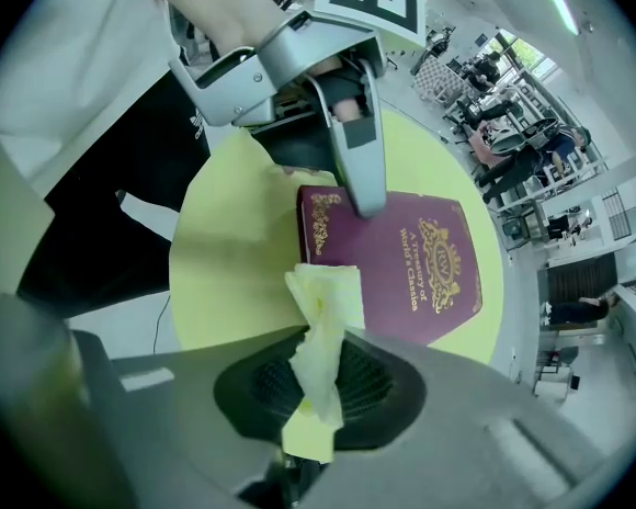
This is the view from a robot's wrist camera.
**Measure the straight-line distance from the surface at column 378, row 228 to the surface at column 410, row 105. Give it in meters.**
2.838 meters

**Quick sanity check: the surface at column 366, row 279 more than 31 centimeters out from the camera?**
no

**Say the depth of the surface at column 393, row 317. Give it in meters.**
0.134 meters

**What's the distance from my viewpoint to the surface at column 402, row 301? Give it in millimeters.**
133 millimeters

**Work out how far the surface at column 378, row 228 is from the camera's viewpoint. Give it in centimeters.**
13.9 centimeters

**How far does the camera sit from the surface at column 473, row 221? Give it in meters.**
0.262 meters

